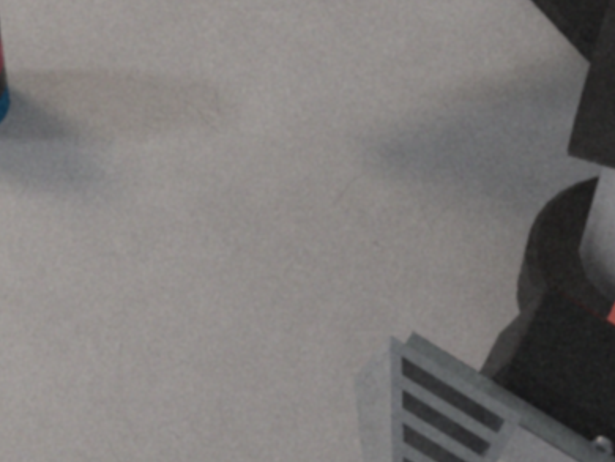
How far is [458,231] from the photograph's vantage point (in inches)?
28.99

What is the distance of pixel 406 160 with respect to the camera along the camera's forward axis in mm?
764

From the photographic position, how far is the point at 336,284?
0.712 metres

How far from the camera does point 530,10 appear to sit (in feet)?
2.746

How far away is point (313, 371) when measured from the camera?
681 millimetres

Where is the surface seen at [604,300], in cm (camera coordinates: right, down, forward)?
(12.5, 2.9, 66.9)

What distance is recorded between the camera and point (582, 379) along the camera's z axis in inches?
13.43

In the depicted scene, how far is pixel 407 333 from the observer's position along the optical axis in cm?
69.7

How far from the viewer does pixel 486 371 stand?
1.177ft

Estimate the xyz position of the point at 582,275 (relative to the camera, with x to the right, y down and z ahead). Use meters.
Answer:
(0.117, 0.019, 0.678)

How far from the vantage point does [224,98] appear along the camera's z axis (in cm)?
78.4
